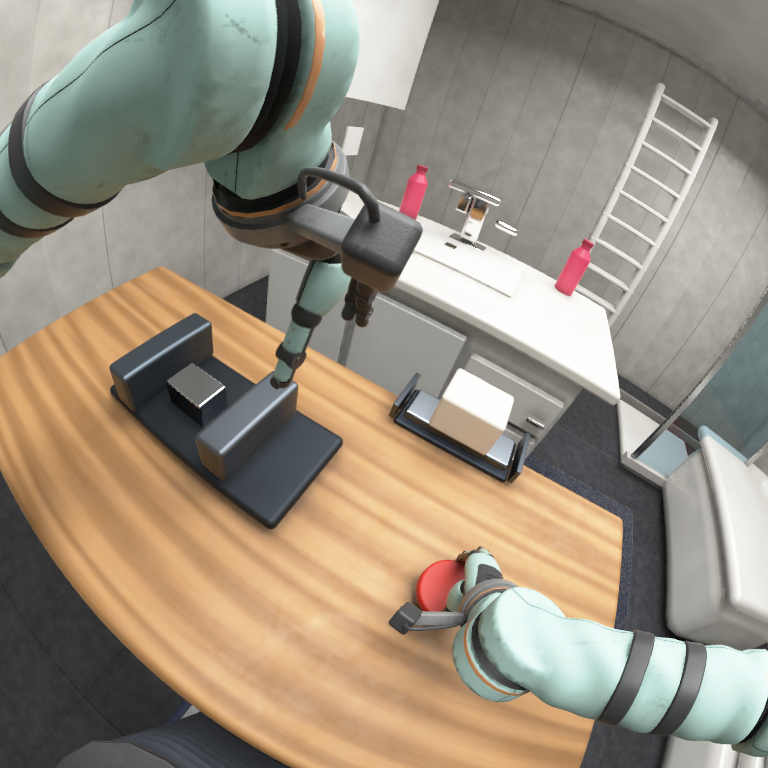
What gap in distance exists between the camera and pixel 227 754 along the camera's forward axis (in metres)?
0.291

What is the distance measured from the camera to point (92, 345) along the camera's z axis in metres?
0.554

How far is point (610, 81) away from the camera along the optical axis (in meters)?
1.611

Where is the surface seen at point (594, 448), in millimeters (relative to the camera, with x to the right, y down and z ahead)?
(1334, 409, 2020)

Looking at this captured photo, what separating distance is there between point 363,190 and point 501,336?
2.801 ft

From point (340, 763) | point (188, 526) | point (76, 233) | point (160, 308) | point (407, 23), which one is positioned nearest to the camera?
point (340, 763)

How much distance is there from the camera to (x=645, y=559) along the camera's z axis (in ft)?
4.831

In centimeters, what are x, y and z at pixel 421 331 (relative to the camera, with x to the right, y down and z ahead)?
(10.4, -14.5, 99.5)

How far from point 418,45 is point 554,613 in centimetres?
223.6

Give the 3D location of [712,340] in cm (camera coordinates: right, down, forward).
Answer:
(282.0, -37.3, 221.2)

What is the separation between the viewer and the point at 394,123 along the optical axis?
2.541 metres

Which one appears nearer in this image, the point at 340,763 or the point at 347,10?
the point at 347,10

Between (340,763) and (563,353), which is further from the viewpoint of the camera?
(563,353)

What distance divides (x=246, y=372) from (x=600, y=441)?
225.8 cm

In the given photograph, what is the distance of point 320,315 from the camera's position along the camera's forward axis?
0.205m

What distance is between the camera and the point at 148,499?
1.324ft

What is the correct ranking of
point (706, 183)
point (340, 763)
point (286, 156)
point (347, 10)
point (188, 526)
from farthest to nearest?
point (706, 183), point (188, 526), point (340, 763), point (286, 156), point (347, 10)

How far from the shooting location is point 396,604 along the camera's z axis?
39.9 cm

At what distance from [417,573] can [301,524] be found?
0.167m

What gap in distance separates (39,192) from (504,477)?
25.30 inches

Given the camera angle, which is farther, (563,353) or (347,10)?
(563,353)

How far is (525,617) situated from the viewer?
0.198 meters

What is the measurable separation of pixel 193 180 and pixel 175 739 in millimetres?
2012
